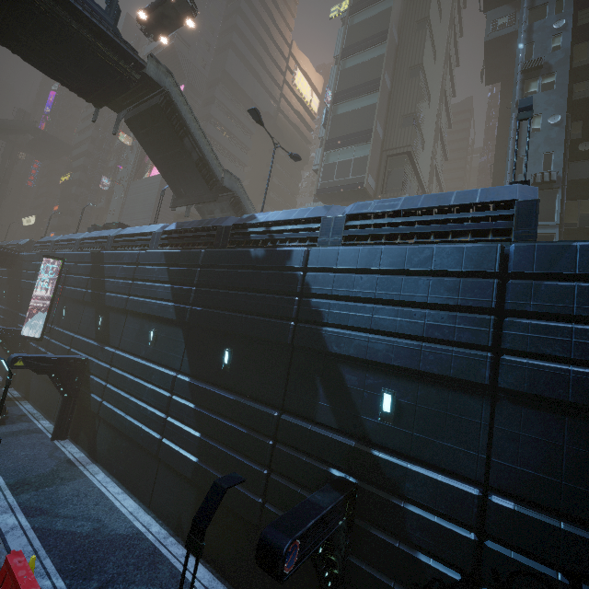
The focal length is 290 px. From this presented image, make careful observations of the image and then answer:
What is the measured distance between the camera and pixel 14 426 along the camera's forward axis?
1825 cm

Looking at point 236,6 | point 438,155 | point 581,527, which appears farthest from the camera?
point 236,6

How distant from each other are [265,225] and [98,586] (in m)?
13.7

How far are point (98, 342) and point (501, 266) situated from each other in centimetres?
2124

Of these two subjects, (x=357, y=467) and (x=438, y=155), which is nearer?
(x=357, y=467)

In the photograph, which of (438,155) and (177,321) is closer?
(177,321)

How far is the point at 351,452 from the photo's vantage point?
27.9 ft

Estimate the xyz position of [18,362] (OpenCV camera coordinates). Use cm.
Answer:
(-1475, 362, 1576)

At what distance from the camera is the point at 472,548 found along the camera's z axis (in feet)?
21.7

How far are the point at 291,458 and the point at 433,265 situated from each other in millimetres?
7431

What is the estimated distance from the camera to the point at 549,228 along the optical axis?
18.5 meters

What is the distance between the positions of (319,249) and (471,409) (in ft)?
21.4

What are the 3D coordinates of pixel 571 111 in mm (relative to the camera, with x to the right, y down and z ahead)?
(19133, -12639, 20375)

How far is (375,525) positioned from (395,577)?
3.48 feet

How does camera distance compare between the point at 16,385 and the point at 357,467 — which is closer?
the point at 357,467

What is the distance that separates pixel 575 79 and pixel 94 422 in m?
38.6

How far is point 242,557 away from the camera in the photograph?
392 inches

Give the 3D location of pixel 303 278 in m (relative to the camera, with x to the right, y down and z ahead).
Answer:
(0.32, -0.60, 10.88)

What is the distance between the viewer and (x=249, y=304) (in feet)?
39.0

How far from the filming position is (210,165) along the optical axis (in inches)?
760

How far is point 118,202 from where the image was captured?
167ft

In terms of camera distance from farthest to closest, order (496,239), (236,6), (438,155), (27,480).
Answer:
(236,6)
(438,155)
(27,480)
(496,239)

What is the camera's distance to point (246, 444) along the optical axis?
10570mm
